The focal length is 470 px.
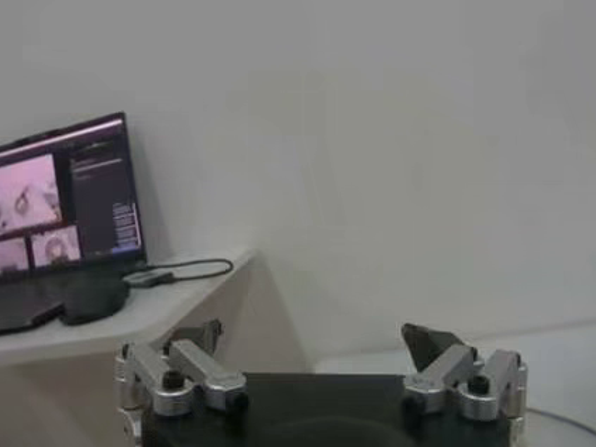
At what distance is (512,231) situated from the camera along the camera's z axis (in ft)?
2.216

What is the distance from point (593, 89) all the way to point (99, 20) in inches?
30.37

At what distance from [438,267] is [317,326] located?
219 mm

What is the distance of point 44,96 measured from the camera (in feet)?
2.702

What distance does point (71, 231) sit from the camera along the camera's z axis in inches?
31.28

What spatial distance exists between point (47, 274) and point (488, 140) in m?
0.757

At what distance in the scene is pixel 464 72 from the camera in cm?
65.7

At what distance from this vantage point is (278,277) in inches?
30.52

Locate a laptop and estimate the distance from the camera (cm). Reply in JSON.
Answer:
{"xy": [54, 215], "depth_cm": 80.3}

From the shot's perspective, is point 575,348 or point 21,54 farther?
point 21,54

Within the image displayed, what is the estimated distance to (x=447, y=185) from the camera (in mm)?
687

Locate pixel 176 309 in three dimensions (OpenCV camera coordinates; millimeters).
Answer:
(-129, 91, 493)

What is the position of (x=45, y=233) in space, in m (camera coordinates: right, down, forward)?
(-0.444, 0.017, 0.808)

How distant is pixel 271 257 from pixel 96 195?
31.5 cm

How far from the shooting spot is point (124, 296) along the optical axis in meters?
0.552

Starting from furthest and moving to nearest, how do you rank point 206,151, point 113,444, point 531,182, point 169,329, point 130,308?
point 113,444, point 206,151, point 531,182, point 130,308, point 169,329

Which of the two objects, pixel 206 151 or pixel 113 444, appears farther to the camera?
pixel 113 444

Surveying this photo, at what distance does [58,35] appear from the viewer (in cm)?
79.6
